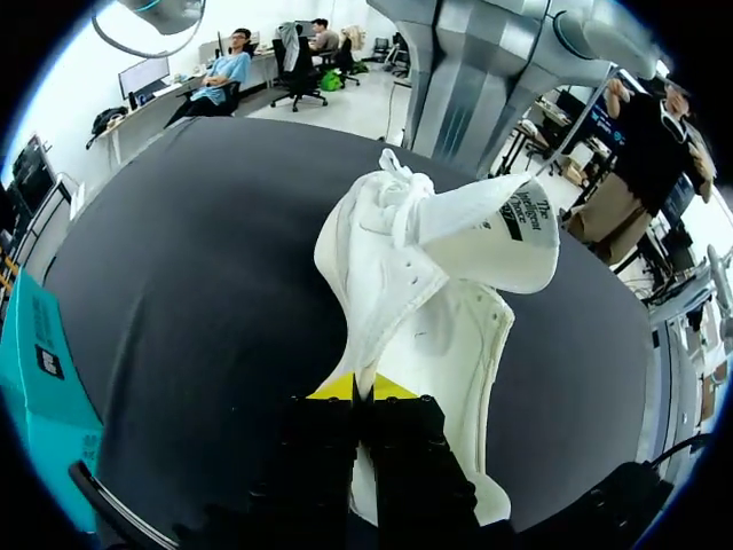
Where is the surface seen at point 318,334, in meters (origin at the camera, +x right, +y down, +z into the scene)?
(-0.045, 0.052, 0.229)

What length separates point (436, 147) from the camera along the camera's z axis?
2.066ft

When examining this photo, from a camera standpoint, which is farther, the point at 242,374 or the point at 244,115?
the point at 244,115

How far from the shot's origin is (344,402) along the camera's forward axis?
0.087 m

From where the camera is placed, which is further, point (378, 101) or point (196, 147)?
point (378, 101)

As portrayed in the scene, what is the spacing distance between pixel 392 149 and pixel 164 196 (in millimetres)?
447

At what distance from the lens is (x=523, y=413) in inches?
7.86

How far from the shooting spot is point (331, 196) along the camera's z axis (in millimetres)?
329

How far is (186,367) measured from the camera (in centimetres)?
19.0

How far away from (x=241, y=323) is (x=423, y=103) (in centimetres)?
76.5

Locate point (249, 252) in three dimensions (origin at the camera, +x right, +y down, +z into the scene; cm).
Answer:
(-14.0, -3.4, 26.8)

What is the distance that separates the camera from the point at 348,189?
34.0 centimetres

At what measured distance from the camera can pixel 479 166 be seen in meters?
0.689

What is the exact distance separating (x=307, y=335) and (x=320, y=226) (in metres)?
0.141

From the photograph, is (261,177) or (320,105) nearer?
(261,177)

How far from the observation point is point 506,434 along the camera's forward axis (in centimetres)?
18.7

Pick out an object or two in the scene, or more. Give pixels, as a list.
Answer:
- tongue (493, 224)

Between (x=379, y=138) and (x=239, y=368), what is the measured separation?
7.215 ft
